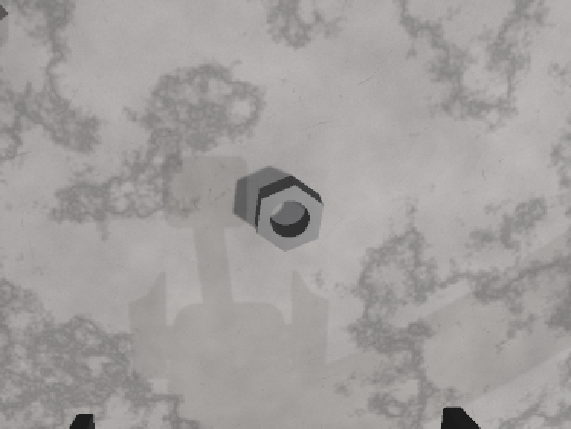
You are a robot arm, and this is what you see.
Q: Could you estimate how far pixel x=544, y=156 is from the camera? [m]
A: 0.395
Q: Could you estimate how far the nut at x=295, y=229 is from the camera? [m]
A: 0.387
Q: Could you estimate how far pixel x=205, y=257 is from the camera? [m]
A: 0.397
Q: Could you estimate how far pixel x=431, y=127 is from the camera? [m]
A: 0.383
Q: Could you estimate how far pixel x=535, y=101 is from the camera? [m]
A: 0.384
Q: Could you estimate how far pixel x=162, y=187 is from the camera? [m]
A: 0.379
